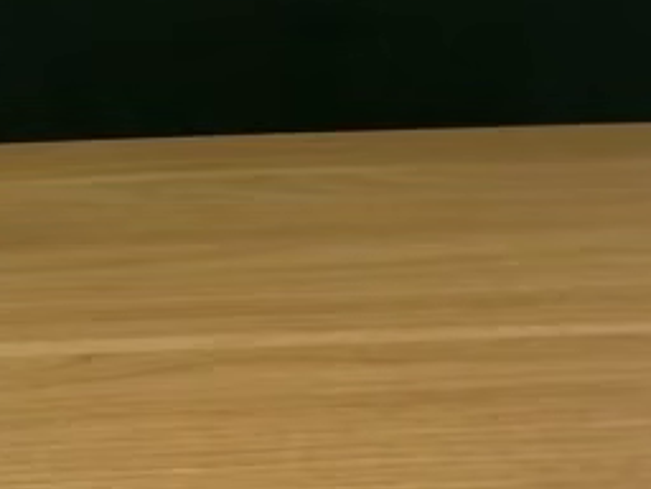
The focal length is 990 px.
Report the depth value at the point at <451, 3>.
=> 688 mm.
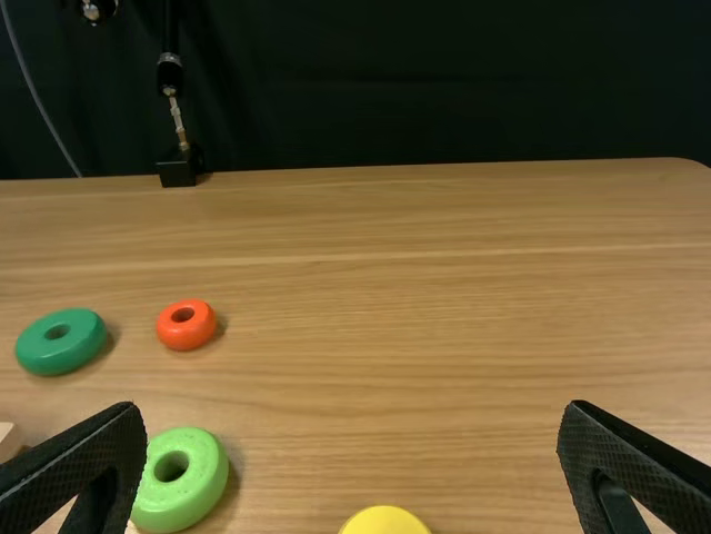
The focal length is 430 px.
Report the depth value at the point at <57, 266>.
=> 427 mm.
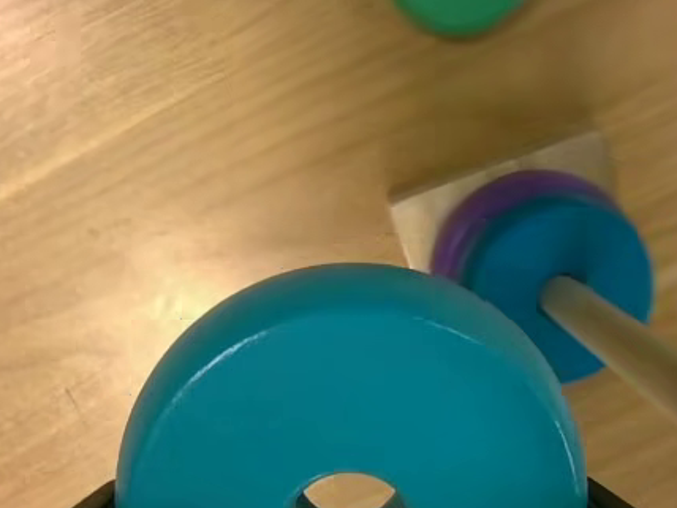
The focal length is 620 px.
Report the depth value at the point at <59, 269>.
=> 253 mm.
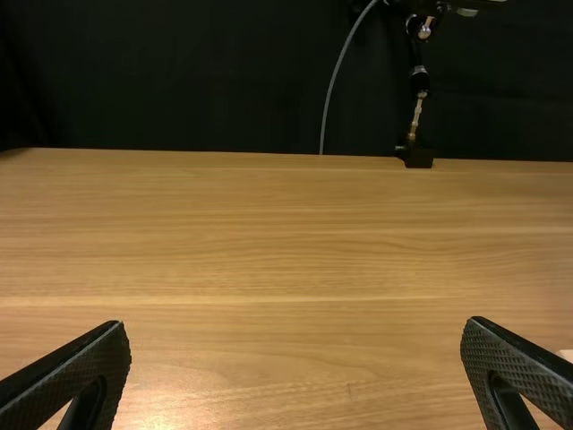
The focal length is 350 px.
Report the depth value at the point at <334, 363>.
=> 257 mm.
